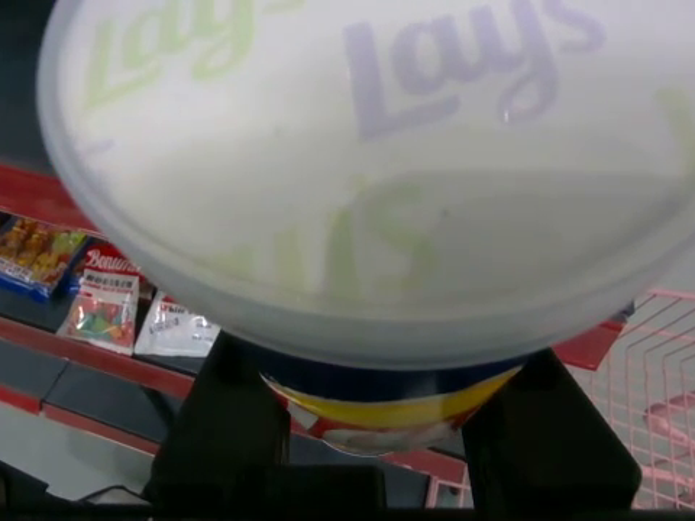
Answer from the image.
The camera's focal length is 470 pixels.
Out of the surface at [35, 42] and the surface at [0, 109], the one further from the camera is the surface at [35, 42].
The depth of the surface at [145, 468] is 102.7 centimeters.
The camera's distance to the surface at [94, 446] comes out to 105.2 centimeters.
Comparing the surface at [154, 343] with the surface at [28, 450], the object at greater depth is the surface at [28, 450].
In camera coordinates, the surface at [104, 285] has a depth of 72.7 centimeters.
The surface at [145, 468] lies at a distance from the surface at [104, 285] of about 52.0 centimeters.
